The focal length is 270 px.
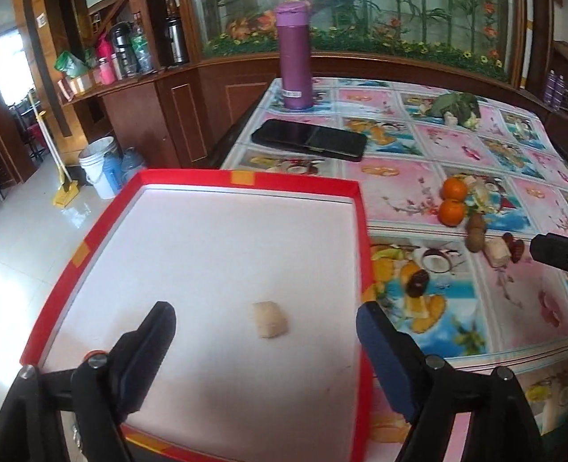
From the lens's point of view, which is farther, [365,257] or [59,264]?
[59,264]

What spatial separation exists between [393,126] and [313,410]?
1.513ft

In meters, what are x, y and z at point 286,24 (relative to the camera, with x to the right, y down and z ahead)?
(0.012, -0.370, 0.390)

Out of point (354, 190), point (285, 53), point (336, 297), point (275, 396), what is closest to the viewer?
point (275, 396)

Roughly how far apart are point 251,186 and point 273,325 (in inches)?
6.50

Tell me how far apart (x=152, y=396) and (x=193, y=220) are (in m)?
0.177

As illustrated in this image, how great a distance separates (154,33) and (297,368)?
1.638 m

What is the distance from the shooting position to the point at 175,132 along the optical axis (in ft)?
4.580

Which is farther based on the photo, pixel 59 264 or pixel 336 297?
pixel 59 264

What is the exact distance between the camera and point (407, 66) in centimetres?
104.7

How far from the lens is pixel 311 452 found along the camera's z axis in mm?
131

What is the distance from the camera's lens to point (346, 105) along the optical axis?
52.1 cm

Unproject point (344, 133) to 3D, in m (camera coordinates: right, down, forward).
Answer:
(0.096, -0.150, 0.399)

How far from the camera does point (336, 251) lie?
0.246 metres

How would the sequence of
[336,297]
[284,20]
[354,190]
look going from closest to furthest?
1. [336,297]
2. [354,190]
3. [284,20]

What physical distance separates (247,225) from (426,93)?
568 mm

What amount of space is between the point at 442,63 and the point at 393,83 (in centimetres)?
88.6

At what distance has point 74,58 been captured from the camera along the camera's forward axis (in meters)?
1.079

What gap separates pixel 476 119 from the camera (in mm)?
428

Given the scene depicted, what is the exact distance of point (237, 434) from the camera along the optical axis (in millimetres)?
138

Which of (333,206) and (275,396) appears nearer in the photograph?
(275,396)

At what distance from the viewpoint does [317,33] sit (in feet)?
3.675

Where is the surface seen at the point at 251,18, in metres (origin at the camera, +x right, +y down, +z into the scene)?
(-0.142, -1.070, 1.063)
